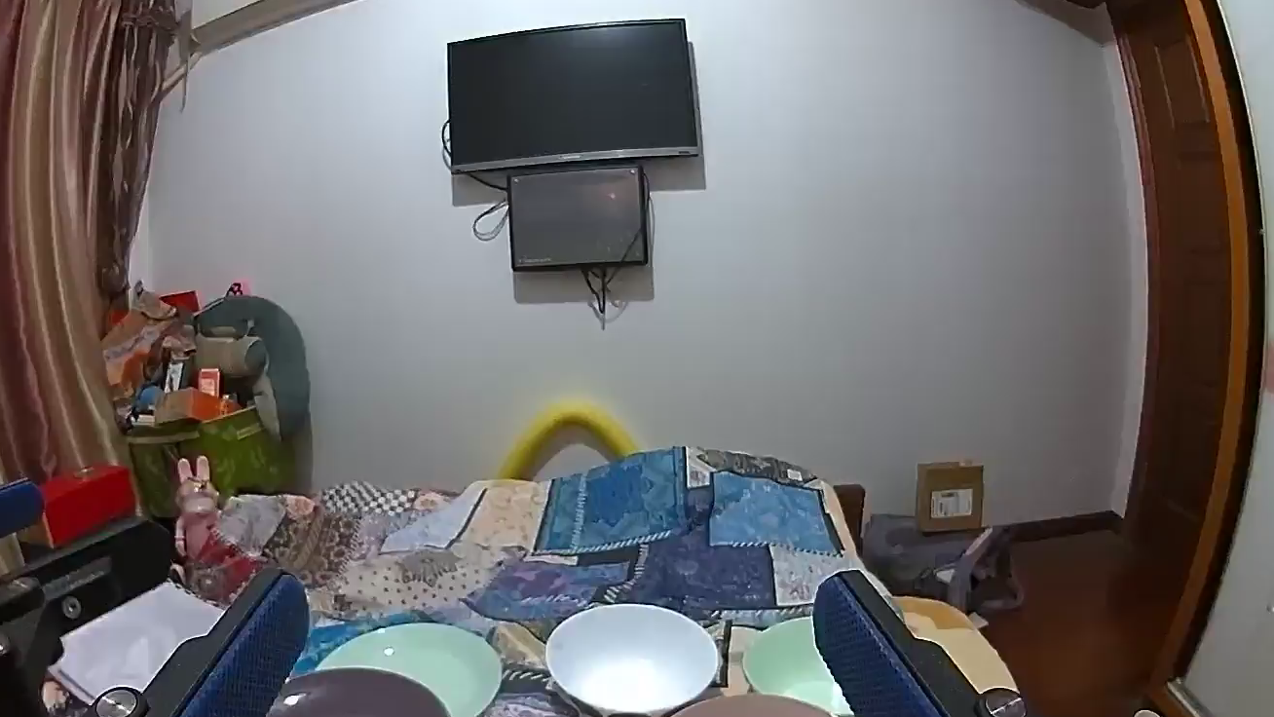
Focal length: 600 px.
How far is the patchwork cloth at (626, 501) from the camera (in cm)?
104.5
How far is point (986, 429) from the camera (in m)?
1.647
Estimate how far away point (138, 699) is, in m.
0.069
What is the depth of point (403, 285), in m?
1.857
